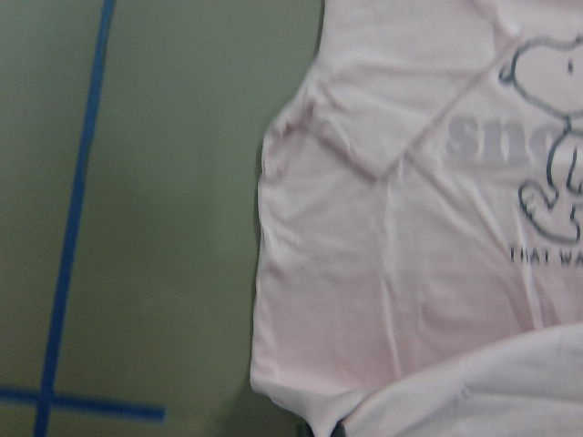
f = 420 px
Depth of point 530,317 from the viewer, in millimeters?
324 mm.
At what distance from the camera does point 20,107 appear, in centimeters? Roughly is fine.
34 cm.
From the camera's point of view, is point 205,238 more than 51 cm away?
No.
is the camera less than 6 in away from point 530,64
No.
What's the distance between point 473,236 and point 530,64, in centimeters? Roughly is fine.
15 cm.
